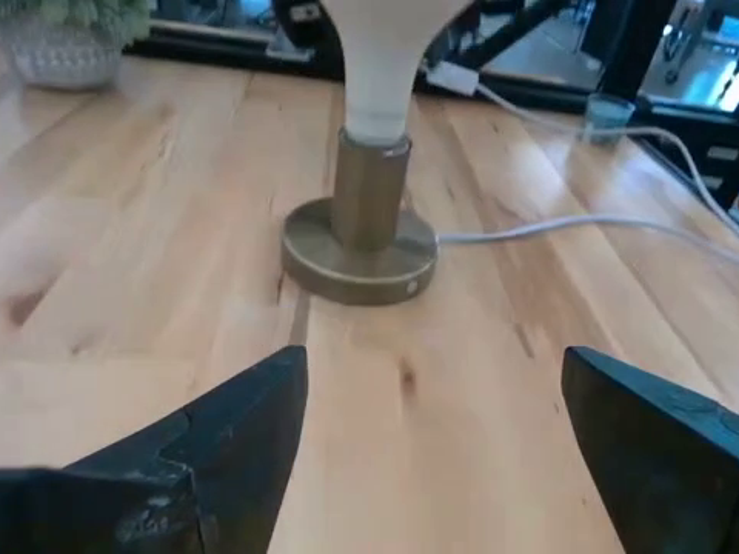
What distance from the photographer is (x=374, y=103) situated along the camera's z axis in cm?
24.7

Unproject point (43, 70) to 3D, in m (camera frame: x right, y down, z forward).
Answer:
(-0.284, -0.181, 0.449)

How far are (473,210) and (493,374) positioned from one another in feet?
0.57

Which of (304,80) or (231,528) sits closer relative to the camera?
(231,528)

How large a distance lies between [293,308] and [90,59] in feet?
1.14

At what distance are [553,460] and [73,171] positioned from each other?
362 millimetres

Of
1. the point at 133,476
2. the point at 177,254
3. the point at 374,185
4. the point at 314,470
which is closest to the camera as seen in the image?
the point at 133,476

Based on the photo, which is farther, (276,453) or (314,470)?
(314,470)

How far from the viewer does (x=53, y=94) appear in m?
0.47

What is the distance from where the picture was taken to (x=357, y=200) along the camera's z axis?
0.28m

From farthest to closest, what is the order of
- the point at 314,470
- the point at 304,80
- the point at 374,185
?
the point at 304,80 > the point at 374,185 > the point at 314,470

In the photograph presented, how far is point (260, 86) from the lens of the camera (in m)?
0.56

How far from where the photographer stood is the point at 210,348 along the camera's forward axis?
0.24m

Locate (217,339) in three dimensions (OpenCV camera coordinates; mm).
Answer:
(-75, 31, 250)

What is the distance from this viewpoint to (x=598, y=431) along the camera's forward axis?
0.290 ft

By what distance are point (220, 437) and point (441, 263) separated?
0.27 metres

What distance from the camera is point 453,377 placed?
9.80 inches

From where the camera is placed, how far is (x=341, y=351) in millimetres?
254

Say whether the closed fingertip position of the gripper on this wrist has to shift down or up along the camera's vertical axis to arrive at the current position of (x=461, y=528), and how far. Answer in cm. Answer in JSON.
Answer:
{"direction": "down", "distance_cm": 7.6}

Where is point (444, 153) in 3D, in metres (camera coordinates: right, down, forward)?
(0.072, -0.119, 0.477)

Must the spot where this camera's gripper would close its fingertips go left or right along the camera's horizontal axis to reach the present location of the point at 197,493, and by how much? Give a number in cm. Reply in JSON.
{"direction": "left", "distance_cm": 3.6}

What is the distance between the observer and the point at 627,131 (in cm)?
53.2

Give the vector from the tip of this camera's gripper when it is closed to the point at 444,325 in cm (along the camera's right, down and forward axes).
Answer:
(2.6, 0.7, 17.1)

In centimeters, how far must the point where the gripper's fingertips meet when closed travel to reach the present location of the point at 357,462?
11.4

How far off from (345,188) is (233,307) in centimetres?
8.9

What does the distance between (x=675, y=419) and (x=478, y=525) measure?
0.467 ft

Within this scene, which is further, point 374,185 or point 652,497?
point 374,185
